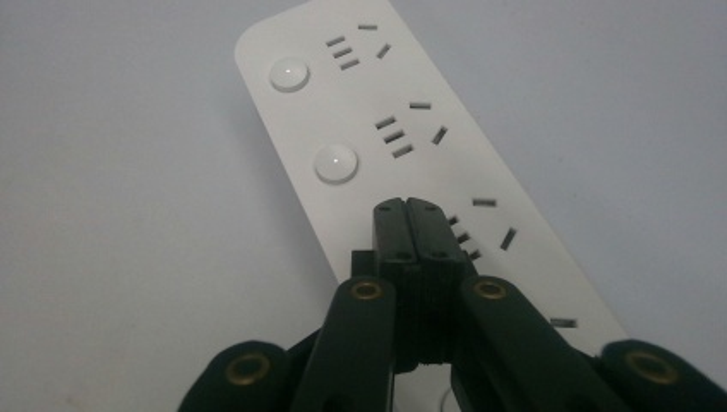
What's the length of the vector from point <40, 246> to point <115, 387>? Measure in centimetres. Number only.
6.8
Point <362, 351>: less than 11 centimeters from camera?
Yes
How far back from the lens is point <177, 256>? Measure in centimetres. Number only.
14.9
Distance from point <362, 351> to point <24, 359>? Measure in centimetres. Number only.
15.4
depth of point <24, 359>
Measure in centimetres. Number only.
13.8
